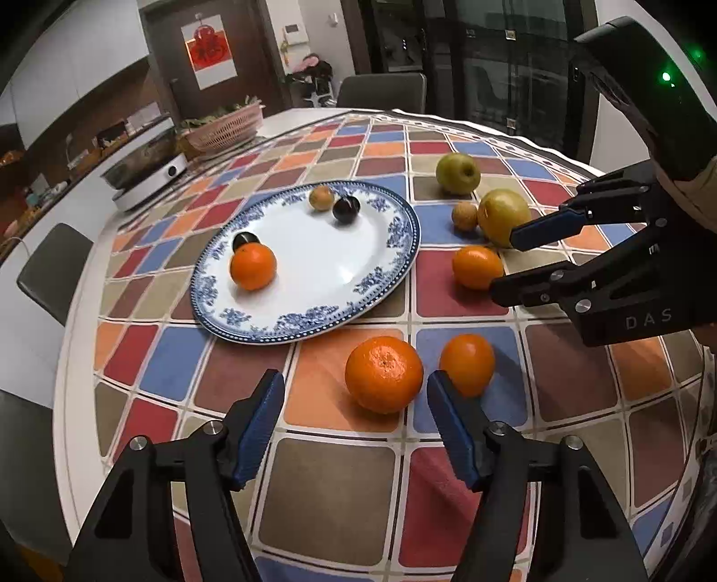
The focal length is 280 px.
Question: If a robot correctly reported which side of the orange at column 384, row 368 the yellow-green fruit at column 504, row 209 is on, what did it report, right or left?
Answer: right

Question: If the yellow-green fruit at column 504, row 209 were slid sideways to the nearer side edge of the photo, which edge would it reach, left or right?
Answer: right

